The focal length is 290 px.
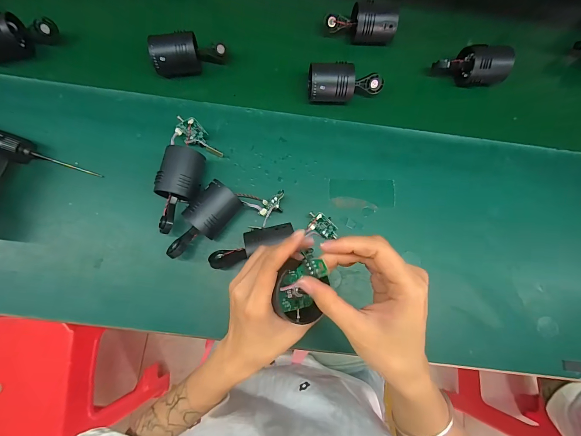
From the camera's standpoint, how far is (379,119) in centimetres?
99.2

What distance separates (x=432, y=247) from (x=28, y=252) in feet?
1.906

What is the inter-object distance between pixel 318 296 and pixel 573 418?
0.777m

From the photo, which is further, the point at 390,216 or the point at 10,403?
the point at 10,403

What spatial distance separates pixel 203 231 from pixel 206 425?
20.4cm

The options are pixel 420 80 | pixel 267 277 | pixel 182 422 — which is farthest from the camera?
pixel 420 80

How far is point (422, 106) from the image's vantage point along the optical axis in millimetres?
916

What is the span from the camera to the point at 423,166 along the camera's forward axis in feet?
1.501

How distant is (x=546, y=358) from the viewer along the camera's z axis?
408mm

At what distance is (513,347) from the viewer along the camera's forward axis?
0.405 metres

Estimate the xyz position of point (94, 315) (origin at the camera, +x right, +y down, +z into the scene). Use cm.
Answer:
(-26.6, 13.2, 39.4)

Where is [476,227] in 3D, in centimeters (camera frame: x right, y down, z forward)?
(28.3, 1.5, 44.3)

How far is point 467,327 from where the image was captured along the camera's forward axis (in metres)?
0.408

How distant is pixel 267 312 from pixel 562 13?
1134 mm

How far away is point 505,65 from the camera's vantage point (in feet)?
1.516

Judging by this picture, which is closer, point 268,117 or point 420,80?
point 268,117

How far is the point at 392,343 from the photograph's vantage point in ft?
0.679

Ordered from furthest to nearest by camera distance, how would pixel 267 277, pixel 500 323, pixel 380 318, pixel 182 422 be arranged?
pixel 500 323, pixel 182 422, pixel 267 277, pixel 380 318

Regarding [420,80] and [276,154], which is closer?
[276,154]

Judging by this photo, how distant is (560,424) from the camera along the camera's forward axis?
634 mm

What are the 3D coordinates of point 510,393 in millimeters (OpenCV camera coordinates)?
(839, 670, 1112)

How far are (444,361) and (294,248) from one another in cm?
32.5

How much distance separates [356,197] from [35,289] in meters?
0.471
